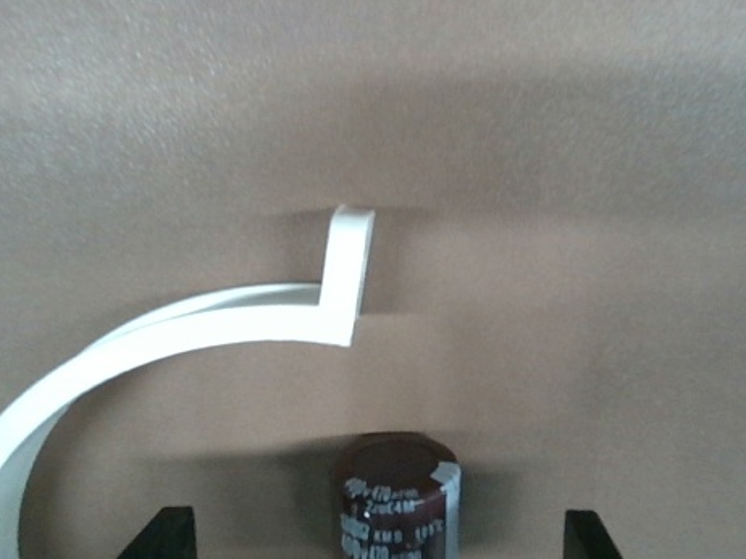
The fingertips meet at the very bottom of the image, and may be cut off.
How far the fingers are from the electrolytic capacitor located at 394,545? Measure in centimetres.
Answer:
approx 3.6 centimetres
